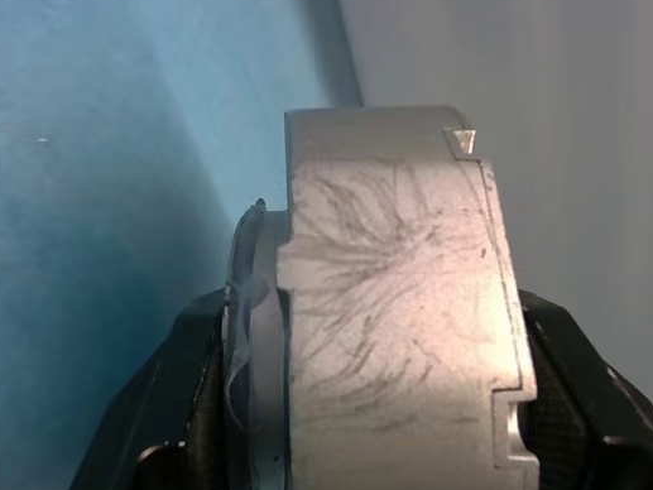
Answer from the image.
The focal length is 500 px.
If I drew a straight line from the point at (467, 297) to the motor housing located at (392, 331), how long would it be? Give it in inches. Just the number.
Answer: 0.4
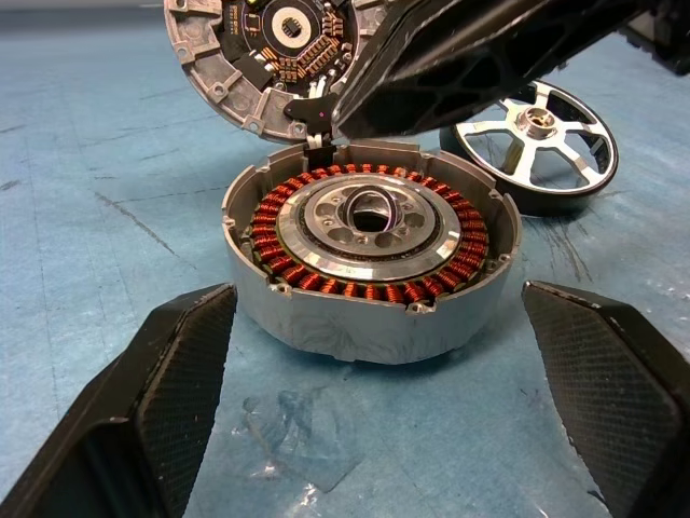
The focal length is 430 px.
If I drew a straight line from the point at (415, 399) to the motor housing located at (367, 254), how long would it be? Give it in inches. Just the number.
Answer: 1.8
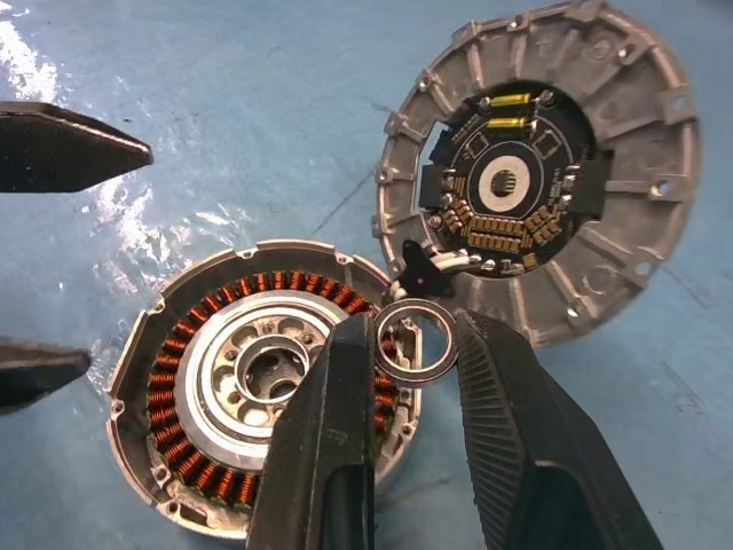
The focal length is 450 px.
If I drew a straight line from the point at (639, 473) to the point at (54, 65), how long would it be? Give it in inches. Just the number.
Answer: 15.4
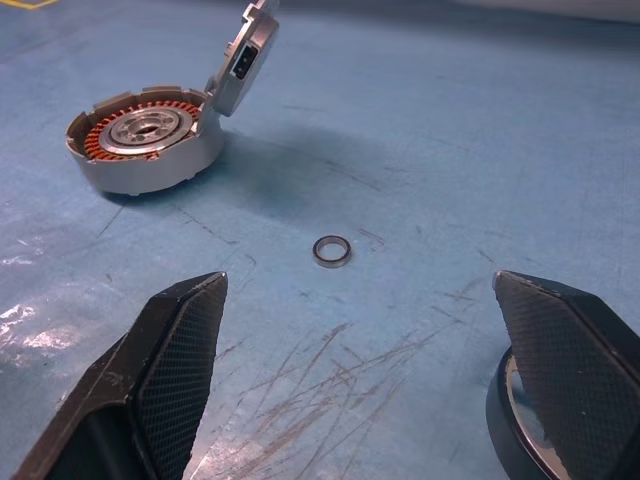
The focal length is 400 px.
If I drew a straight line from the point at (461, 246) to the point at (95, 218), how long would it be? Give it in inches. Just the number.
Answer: 8.9
